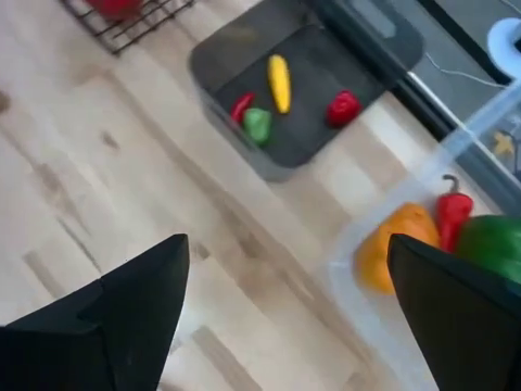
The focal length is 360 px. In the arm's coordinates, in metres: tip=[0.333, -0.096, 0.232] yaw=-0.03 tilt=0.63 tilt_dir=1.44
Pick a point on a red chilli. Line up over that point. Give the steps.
Red chilli: at (452, 217)
Where the gripper would land: (256, 277)
Gap right in the image ≈ 0.188 m
Gap up in the image ≈ 0.057 m
Image right, in the arm's axes = (cos(yaw), sin(yaw)) = (cos(-0.03), sin(-0.03)) = (1.000, -0.030)
Image up, in the arm's axes = (-sin(yaw), cos(yaw)) = (0.030, 1.000)
Move = gap right * image right + gap up * image up = 0.188 * (1.000, -0.030) + 0.057 * (0.030, 1.000) = (0.190, 0.051) m
Target = tip + move = (0.333, -0.096) + (0.190, 0.051) = (0.523, -0.045) m
Length of the move = sqrt(0.190^2 + 0.051^2) = 0.197 m
Lined up already (within 0.02 m)? 0.197 >= 0.02, so no
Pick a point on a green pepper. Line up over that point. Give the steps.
Green pepper: at (519, 250)
Where the gripper would land: (256, 277)
Gap right in the image ≈ 0.196 m
Gap up in the image ≈ 0.018 m
Image right, in the arm's axes = (cos(yaw), sin(yaw)) = (cos(-0.03), sin(-0.03)) = (1.000, -0.030)
Image up, in the arm's axes = (-sin(yaw), cos(yaw)) = (0.030, 1.000)
Move = gap right * image right + gap up * image up = 0.196 * (1.000, -0.030) + 0.018 * (0.030, 1.000) = (0.197, 0.012) m
Target = tip + move = (0.333, -0.096) + (0.197, 0.012) = (0.530, -0.084) m
Length of the move = sqrt(0.197^2 + 0.012^2) = 0.197 m
Lined up already (within 0.02 m)? 0.197 >= 0.02, so no
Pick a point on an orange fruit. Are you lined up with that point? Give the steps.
Orange fruit: at (376, 253)
Where the gripper would land: (256, 277)
Gap right in the image ≈ 0.101 m
Gap up in the image ≈ 0.019 m
Image right, in the arm's axes = (cos(yaw), sin(yaw)) = (cos(-0.03), sin(-0.03)) = (1.000, -0.030)
Image up, in the arm's axes = (-sin(yaw), cos(yaw)) = (0.030, 1.000)
Move = gap right * image right + gap up * image up = 0.101 * (1.000, -0.030) + 0.019 * (0.030, 1.000) = (0.102, 0.016) m
Target = tip + move = (0.333, -0.096) + (0.102, 0.016) = (0.435, -0.080) m
Length of the move = sqrt(0.102^2 + 0.016^2) = 0.103 m
Lined up (within 0.02 m)? 0.103 >= 0.02, so no
